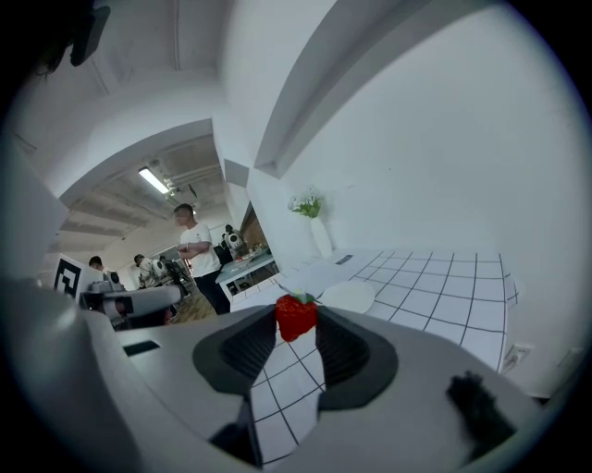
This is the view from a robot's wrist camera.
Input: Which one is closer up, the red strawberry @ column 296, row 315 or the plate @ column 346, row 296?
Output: the red strawberry
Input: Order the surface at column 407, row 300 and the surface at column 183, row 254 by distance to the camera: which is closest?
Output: the surface at column 407, row 300
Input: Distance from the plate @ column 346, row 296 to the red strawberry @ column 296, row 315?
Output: 30.7 cm
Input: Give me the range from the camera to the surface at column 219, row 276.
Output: 142.9 cm
